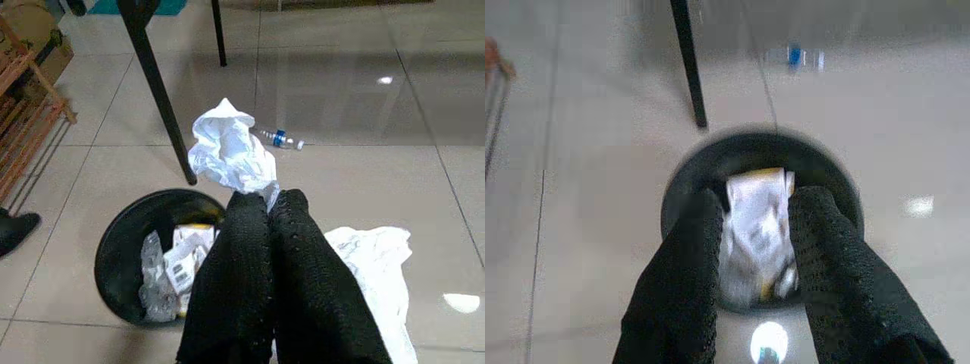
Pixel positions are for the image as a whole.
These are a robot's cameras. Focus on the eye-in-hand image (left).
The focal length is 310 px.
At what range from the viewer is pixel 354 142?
3.035 feet

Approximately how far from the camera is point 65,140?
104.1cm

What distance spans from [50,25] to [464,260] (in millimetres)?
1571

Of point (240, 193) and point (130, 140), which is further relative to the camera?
point (130, 140)

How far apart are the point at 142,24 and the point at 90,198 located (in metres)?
0.561

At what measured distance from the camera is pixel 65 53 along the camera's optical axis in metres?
1.280

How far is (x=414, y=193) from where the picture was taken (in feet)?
2.685

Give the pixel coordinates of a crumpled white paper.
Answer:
(228, 152)

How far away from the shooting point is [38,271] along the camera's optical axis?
0.785 m

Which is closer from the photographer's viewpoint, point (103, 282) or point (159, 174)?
point (103, 282)

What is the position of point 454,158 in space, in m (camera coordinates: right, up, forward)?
(0.603, 0.054, 0.868)

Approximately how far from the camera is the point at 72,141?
3.398 feet

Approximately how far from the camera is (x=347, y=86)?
105.6 centimetres

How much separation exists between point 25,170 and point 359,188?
3.349 feet

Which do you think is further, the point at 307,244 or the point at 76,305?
the point at 76,305

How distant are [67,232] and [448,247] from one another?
0.977m

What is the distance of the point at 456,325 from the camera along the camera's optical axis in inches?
24.99

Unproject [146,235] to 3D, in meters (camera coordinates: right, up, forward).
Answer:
(-0.196, -0.118, 0.632)
